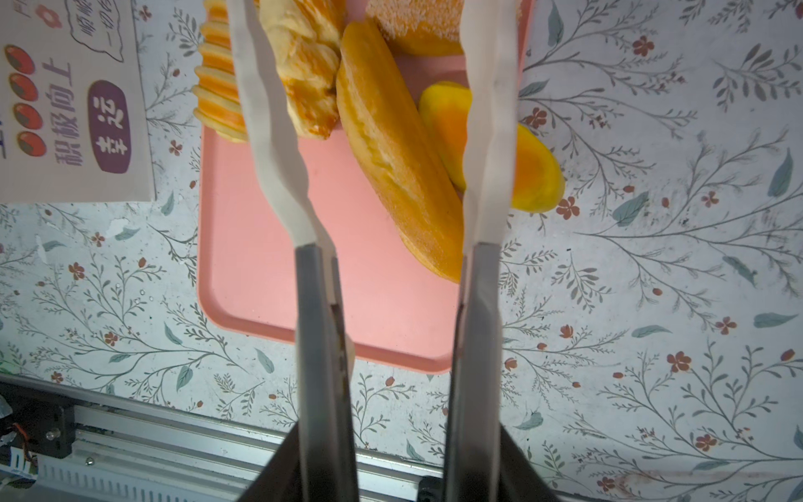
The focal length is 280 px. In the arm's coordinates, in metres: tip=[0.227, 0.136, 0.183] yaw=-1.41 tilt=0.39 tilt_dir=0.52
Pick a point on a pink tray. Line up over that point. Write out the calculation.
Pink tray: pixel (400, 302)
Spot straight below the gripper: (421, 282)
Error right in the image ≈ -0.020 m
Error up in the image ≈ -0.019 m
Image right, in the arm's axes = (cos(yaw), sin(yaw)) = (cos(-1.41), sin(-1.41)) = (0.160, -0.987)
Image up, in the arm's axes = (-sin(yaw), cos(yaw)) = (0.987, 0.160)
Move = error right × image right + error up × image up = -0.020 × (0.160, -0.987) + (-0.019) × (0.987, 0.160) = (-0.022, 0.017) m
Goal = tip + move = (0.227, 0.136) + (-0.022, 0.017) = (0.205, 0.153) m
Distance to move = √((-0.022)² + 0.017²) = 0.028 m
Lined up before the move (within 0.02 m)? 0.028 ≥ 0.02, so no
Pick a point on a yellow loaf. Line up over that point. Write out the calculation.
Yellow loaf: pixel (394, 150)
Spot straight below the gripper: (421, 282)
Error right in the image ≈ -0.015 m
Error up in the image ≈ 0.098 m
Image right, in the arm's axes = (cos(yaw), sin(yaw)) = (cos(-1.41), sin(-1.41)) = (0.160, -0.987)
Image up, in the arm's axes = (-sin(yaw), cos(yaw)) = (0.987, 0.160)
Move = error right × image right + error up × image up = -0.015 × (0.160, -0.987) + 0.098 × (0.987, 0.160) = (0.094, 0.030) m
Goal = tip + move = (0.227, 0.136) + (0.094, 0.030) = (0.321, 0.166) m
Distance to move = √(0.094² + 0.030²) = 0.099 m
Lined up before the move (within 0.02 m)? 0.099 ≥ 0.02, so no
